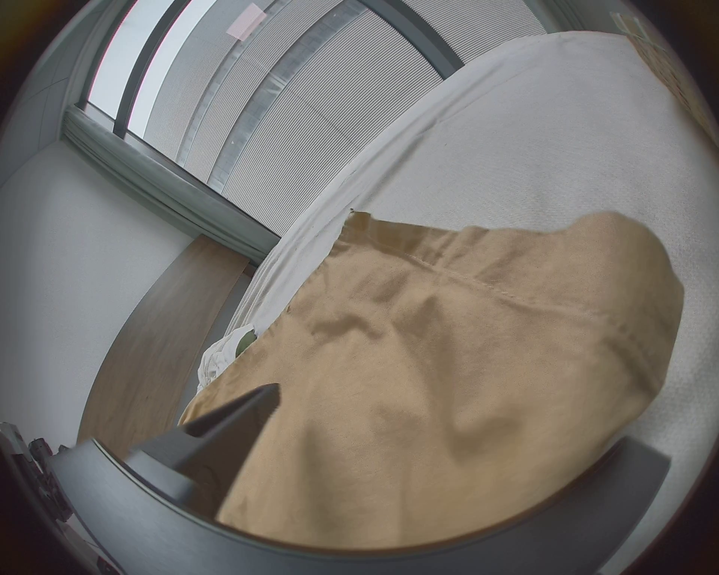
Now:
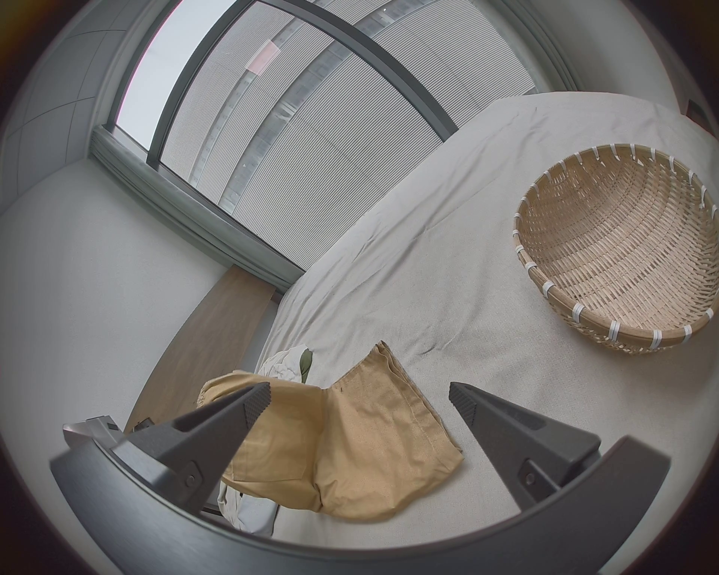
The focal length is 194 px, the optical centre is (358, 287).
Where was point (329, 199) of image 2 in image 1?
[308, 149]
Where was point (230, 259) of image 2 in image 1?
[197, 228]
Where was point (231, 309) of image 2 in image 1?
[194, 285]
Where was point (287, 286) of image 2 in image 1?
[262, 257]
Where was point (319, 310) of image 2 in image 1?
[277, 274]
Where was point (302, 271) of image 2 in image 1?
[279, 238]
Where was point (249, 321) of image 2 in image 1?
[215, 299]
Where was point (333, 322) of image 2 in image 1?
[285, 287]
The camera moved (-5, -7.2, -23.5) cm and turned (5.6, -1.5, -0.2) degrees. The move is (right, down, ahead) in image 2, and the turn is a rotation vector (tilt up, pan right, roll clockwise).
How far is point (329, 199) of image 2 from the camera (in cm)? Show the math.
In image 1: (308, 149)
Lens distortion: too large to triangulate
Estimated depth ≈ 118.9 cm
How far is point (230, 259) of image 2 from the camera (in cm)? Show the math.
In image 1: (197, 228)
Lens distortion: too large to triangulate
Estimated depth ≈ 129.3 cm
